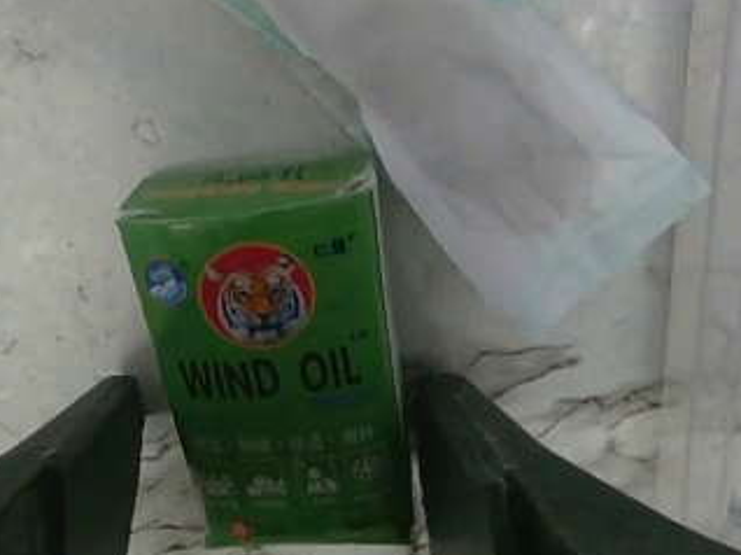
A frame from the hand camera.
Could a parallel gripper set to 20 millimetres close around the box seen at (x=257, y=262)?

No.

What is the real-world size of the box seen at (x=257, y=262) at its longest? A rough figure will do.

Based on the photo, the length of the box seen at (x=257, y=262) is estimated at 57 millimetres.

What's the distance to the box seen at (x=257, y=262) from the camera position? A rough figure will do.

The range from the camera to the box seen at (x=257, y=262) is 120 millimetres.

